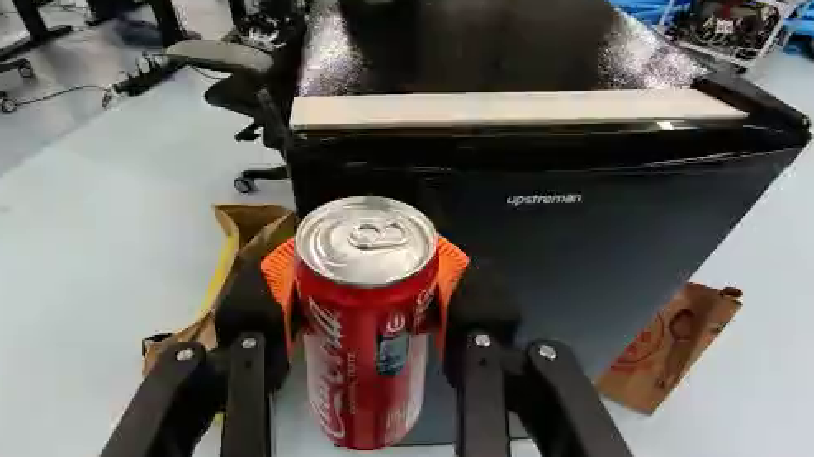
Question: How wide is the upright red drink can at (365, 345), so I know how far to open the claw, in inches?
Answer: 1.8 inches.

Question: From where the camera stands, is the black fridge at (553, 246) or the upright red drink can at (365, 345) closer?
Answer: The upright red drink can.

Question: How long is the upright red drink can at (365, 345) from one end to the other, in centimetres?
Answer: 11.7 centimetres.

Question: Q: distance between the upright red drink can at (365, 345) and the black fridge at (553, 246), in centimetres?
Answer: 33.3 centimetres.

